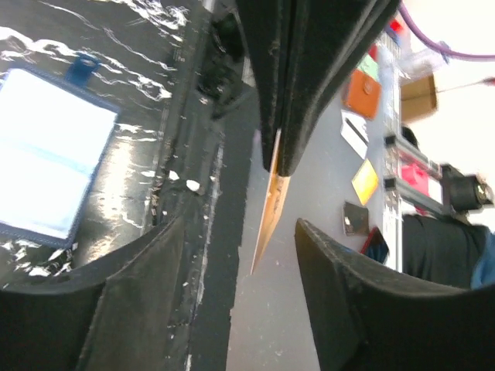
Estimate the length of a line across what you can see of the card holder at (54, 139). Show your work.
True span ≈ 16.9 cm
Edge pixels: (59, 78), (59, 247)
Apparent span = 247 - 78 = 169 px
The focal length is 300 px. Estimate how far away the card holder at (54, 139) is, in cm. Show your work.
Depth = focal length * true span / apparent span = 300 * 16.9 / 169 = 30.0 cm
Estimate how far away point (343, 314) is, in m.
0.086
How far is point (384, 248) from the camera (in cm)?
64.3
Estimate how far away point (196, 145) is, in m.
0.400
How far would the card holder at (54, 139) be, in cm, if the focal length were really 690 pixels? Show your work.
Depth = focal length * true span / apparent span = 690 * 16.9 / 169 = 69.0 cm
